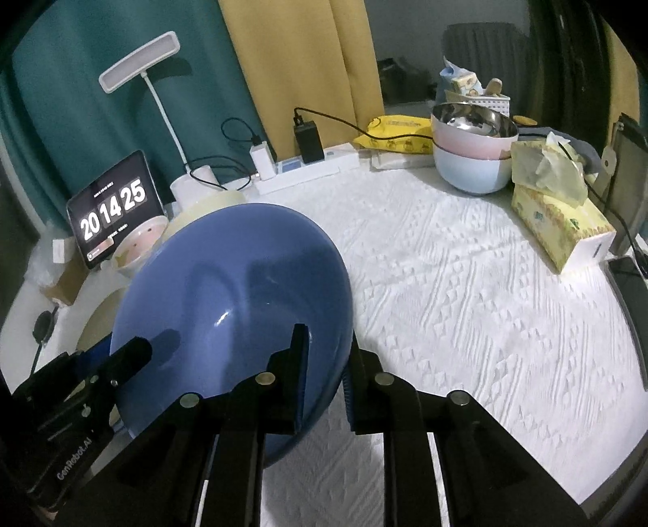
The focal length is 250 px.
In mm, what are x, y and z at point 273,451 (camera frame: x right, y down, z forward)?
(-17, 67, 70)

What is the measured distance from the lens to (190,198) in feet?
1.339

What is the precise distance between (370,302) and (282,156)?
0.347m

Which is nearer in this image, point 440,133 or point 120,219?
point 440,133

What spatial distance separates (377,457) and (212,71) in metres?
0.568

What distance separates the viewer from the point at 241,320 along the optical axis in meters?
0.187

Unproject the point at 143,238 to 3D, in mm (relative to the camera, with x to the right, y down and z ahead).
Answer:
(-304, -44, 346)

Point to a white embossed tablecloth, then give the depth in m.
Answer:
[465, 303], 0.185 m

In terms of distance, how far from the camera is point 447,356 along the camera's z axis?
0.526 feet

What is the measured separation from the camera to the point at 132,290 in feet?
0.471

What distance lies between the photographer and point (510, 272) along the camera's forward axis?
188 millimetres

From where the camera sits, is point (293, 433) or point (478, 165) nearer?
point (293, 433)

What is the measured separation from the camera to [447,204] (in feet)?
0.916

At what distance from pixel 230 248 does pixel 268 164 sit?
25.0 centimetres

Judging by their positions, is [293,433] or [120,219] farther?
[120,219]

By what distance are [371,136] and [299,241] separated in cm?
25.9

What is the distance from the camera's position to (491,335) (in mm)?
158

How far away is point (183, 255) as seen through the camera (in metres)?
0.169
